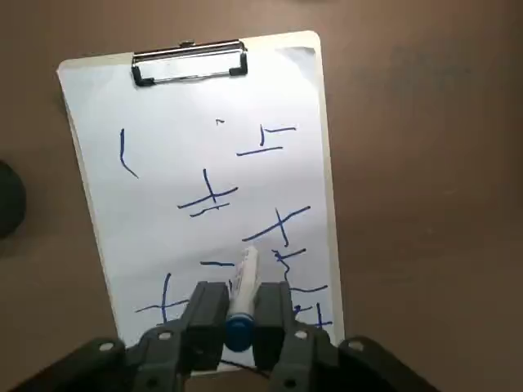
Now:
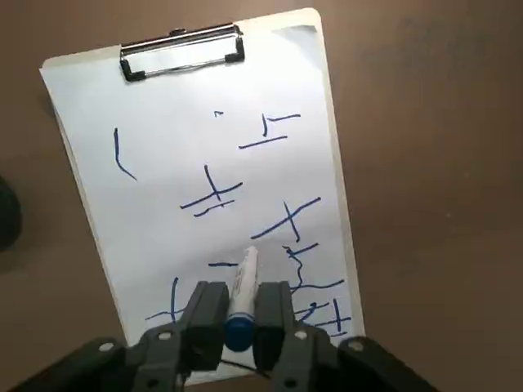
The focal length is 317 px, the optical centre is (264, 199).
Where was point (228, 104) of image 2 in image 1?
[229, 113]
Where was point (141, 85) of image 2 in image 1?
[150, 91]
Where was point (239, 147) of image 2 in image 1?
[237, 154]
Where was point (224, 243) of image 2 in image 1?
[217, 244]
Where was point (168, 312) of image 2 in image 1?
[159, 306]
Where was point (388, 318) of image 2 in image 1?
[367, 325]
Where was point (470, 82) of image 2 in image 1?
[454, 108]
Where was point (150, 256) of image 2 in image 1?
[146, 252]
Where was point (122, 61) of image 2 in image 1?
[133, 68]
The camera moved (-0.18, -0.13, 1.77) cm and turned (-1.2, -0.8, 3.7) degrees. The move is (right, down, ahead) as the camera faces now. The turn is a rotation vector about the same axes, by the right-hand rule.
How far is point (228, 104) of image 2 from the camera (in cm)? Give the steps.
Same point in image 1: (229, 113)
Lens distortion: small
Corrected for the turn = (229, 113) rotated by (1.2, 0.8, -3.7) degrees = (228, 108)
Shift in y = 108 - 104 = 4 px, too small to triangulate
Estimated depth: about 25.5 cm
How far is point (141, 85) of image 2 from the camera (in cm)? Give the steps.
Same point in image 1: (150, 91)
Lens distortion: small
Corrected for the turn = (150, 91) rotated by (1.2, 0.8, -3.7) degrees = (147, 92)
Shift in y = 92 - 85 = 7 px, too small to triangulate
Estimated depth: about 25.0 cm
